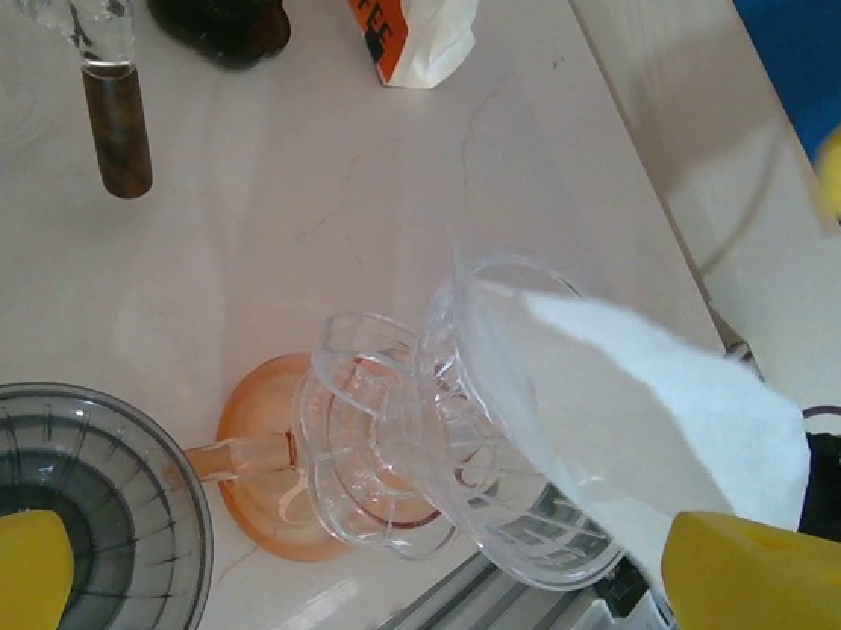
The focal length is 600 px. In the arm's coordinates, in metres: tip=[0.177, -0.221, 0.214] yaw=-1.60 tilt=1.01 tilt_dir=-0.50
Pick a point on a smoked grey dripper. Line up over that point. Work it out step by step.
Smoked grey dripper: pixel (37, 486)
Going straight down, the gripper lands at: (117, 561)
Error right in the image ≈ -0.029 m
Error up in the image ≈ 0.025 m
Image right, in the arm's axes = (cos(yaw), sin(yaw)) = (cos(-1.60), sin(-1.60)) = (-0.029, -1.000)
Image up, in the arm's axes = (-sin(yaw), cos(yaw)) = (1.000, -0.029)
Move = error right * image right + error up * image up = -0.029 * (-0.029, -1.000) + 0.025 * (1.000, -0.029) = (0.026, 0.028) m
Target = tip + move = (0.177, -0.221) + (0.026, 0.028) = (0.203, -0.193) m
Distance to move = sqrt(0.026^2 + 0.028^2) = 0.038 m
Lined up to begin with (within 0.02 m)? 0.038 >= 0.02, so no
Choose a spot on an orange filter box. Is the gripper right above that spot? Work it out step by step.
Orange filter box: pixel (417, 11)
Going straight down, the gripper lands at: (117, 561)
Error right in the image ≈ 0.140 m
Error up in the image ≈ 0.342 m
Image right, in the arm's axes = (cos(yaw), sin(yaw)) = (cos(-1.60), sin(-1.60)) = (-0.029, -1.000)
Image up, in the arm's axes = (-sin(yaw), cos(yaw)) = (1.000, -0.029)
Move = error right * image right + error up * image up = 0.140 * (-0.029, -1.000) + 0.342 * (1.000, -0.029) = (0.338, -0.150) m
Target = tip + move = (0.177, -0.221) + (0.338, -0.150) = (0.515, -0.371) m
Distance to move = sqrt(0.338^2 + (-0.150)^2) = 0.370 m
Lined up (within 0.02 m)? 0.370 >= 0.02, so no
